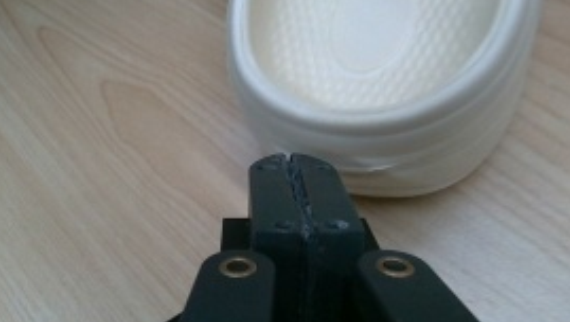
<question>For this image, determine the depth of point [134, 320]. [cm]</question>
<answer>The distance between the lens and point [134, 320] is 14.6 cm.</answer>
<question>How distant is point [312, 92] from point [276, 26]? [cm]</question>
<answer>Taking depth into account, point [276, 26] and point [312, 92] are 2.7 cm apart.</answer>
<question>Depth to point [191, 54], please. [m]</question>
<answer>The distance from the camera to point [191, 54] is 0.192 m.</answer>
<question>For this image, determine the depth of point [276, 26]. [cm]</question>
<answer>Seen from the camera, point [276, 26] lies at a depth of 13.2 cm.</answer>
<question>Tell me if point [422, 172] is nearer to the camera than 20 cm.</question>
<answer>Yes.</answer>
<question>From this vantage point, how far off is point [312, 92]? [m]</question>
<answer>The depth of point [312, 92] is 0.118 m.</answer>
